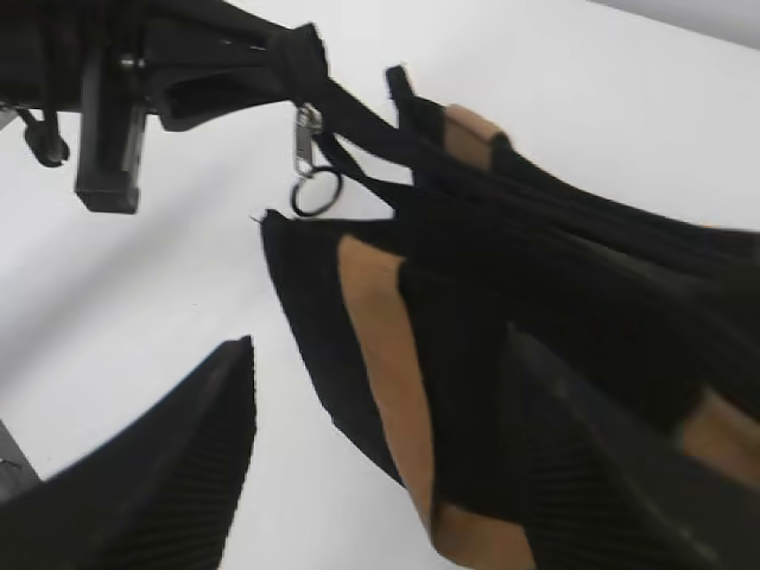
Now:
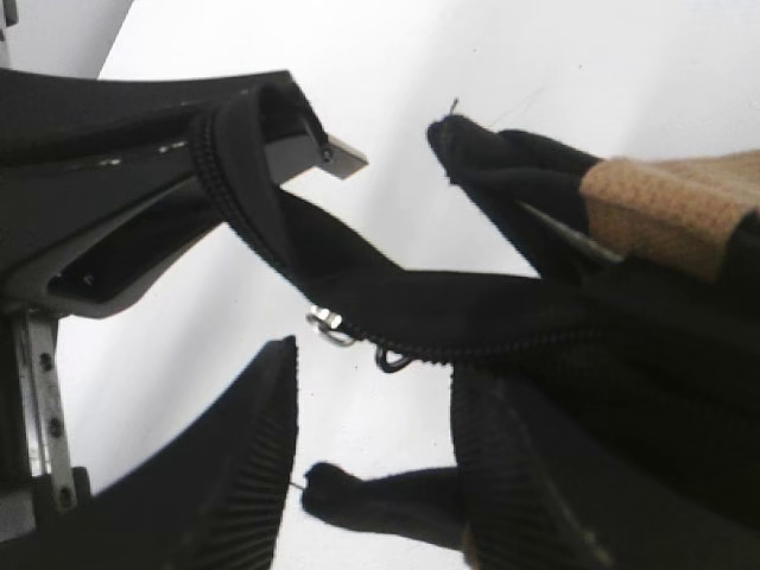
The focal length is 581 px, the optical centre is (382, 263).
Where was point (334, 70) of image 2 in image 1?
hidden
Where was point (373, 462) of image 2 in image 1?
hidden
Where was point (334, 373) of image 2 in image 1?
[235, 296]
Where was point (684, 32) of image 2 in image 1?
[534, 144]
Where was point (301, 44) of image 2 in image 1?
hidden
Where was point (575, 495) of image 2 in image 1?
on the gripper
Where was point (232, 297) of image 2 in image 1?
[170, 228]
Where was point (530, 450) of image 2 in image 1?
on the gripper
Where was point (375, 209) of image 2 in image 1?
[307, 195]
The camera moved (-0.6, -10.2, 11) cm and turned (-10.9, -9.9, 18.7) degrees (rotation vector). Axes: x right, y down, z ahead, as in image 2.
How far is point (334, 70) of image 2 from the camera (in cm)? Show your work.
In image 1: hidden, so can't triangulate
Depth by eye: about 39.3 cm
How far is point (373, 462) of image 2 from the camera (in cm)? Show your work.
In image 1: hidden, so can't triangulate
Depth by eye: about 32.0 cm
